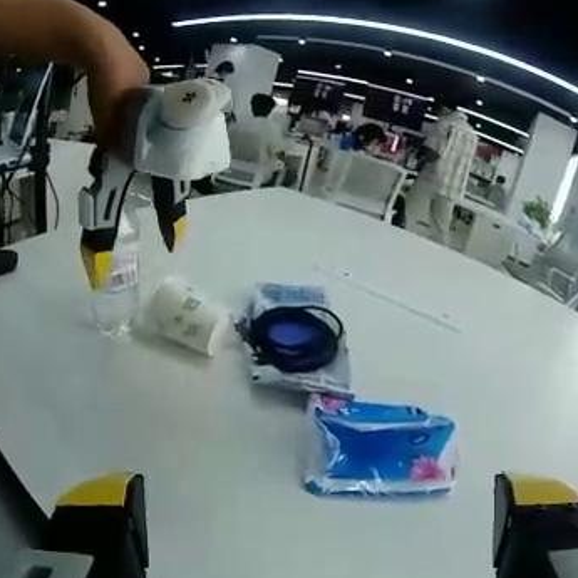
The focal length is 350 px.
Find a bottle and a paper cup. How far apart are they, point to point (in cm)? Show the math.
Bottle: at (116, 300), depth: about 32.7 cm
Paper cup: at (190, 320), depth: about 33.7 cm
Gap across the image: about 8.6 cm
Depth gap = 33.7 - 32.7 = 1.0 cm
Total distance = sqrt(gap across the image^2 + depth gap^2) = sqrt(8.6^2 + 1.0^2) = 8.7 cm
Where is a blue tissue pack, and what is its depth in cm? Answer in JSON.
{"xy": [372, 449], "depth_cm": 27.4}
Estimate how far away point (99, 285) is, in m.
0.269
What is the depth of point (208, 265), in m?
0.557
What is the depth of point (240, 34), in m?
4.355
